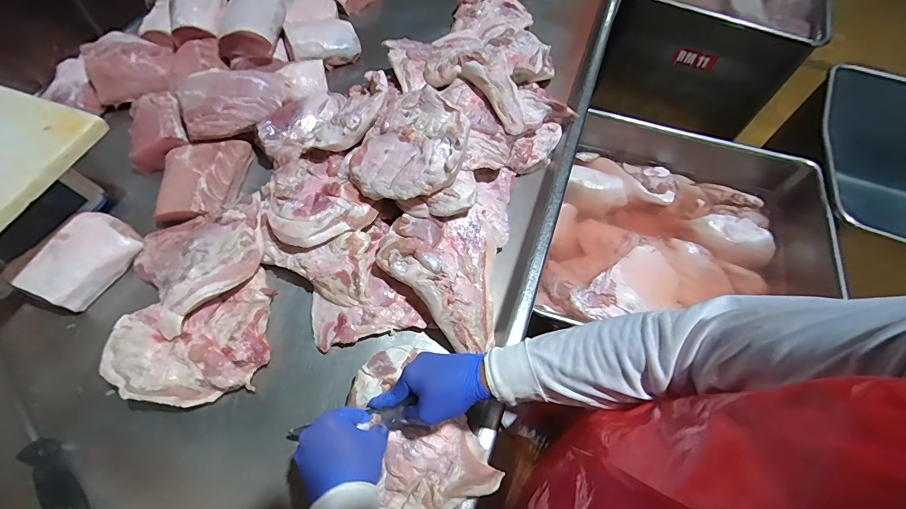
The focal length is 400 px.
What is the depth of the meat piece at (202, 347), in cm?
59.3
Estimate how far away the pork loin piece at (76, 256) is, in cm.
65.8
